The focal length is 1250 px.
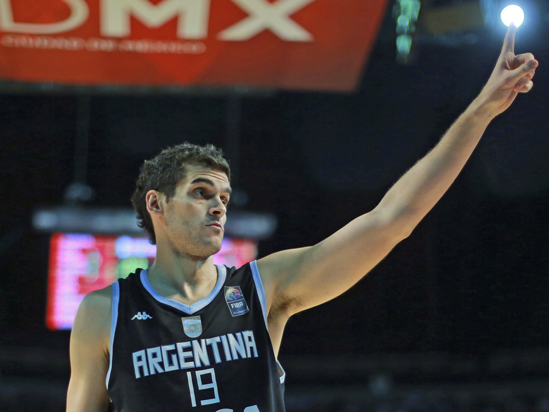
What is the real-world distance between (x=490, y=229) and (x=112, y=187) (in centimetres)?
568

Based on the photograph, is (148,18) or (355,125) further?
(355,125)

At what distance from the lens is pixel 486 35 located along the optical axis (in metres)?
9.46

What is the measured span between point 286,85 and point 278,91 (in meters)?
9.55

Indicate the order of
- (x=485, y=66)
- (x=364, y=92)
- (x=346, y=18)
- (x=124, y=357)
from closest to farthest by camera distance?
(x=124, y=357) → (x=346, y=18) → (x=485, y=66) → (x=364, y=92)

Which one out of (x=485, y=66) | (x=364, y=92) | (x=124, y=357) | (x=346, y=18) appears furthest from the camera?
(x=364, y=92)

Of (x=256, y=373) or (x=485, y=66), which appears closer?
(x=256, y=373)

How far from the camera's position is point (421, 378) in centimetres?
1991

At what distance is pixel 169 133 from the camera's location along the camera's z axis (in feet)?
60.8

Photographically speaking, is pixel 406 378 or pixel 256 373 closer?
pixel 256 373

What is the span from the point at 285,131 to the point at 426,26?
9.90 metres

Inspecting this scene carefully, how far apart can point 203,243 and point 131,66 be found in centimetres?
429

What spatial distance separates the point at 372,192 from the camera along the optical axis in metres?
19.2

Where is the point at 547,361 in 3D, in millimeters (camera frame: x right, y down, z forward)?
(4092, 2323, 18705)

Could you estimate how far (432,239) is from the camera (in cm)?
1889

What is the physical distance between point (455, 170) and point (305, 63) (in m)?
4.54

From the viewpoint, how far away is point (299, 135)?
18969 millimetres

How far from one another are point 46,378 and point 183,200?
50.0 feet

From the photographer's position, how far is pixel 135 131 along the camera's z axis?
61.1 feet

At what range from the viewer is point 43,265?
738 inches

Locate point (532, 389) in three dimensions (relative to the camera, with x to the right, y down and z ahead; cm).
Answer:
(391, 277, 1891)

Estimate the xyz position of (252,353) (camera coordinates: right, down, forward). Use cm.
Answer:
(-8, 51, 434)

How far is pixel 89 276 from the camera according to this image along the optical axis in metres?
13.6
